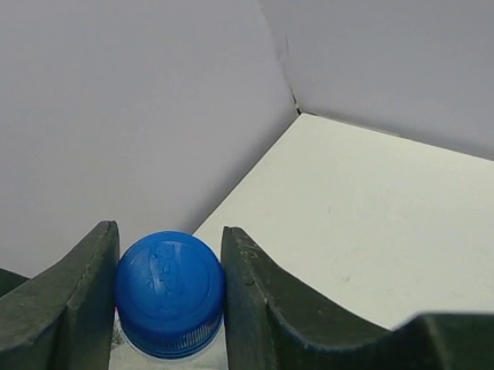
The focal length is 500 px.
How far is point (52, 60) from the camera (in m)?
0.664
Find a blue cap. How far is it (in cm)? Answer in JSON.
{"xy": [167, 271], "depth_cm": 12.3}
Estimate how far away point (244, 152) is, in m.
0.954
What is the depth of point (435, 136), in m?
0.808
